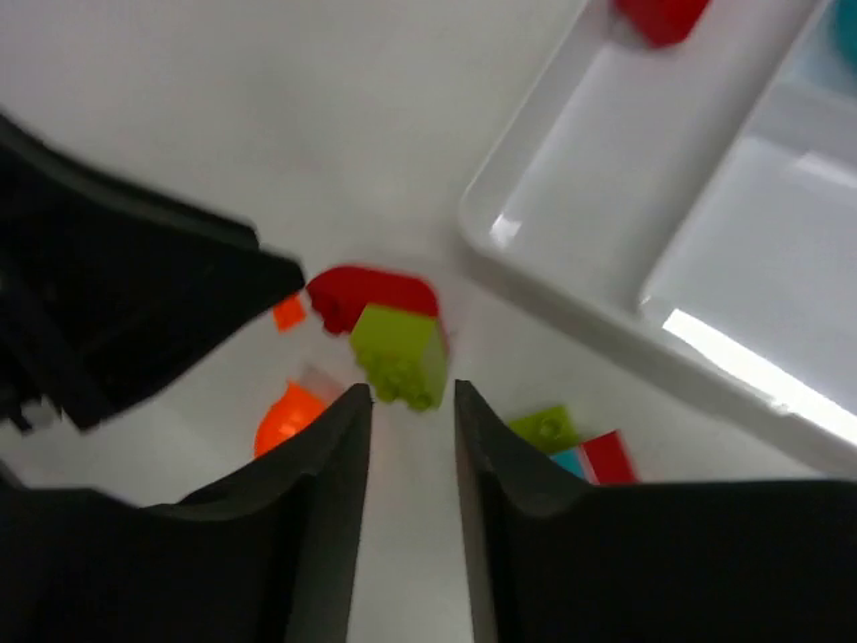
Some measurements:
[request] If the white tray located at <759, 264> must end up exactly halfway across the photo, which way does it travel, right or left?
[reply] Left.
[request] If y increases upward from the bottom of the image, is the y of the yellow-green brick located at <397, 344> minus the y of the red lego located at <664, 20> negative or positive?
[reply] Negative.
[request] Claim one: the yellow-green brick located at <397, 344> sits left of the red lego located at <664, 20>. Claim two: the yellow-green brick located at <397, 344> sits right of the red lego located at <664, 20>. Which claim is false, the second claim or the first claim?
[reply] The second claim.
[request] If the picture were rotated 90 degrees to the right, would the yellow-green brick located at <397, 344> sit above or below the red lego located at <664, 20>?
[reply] Above.
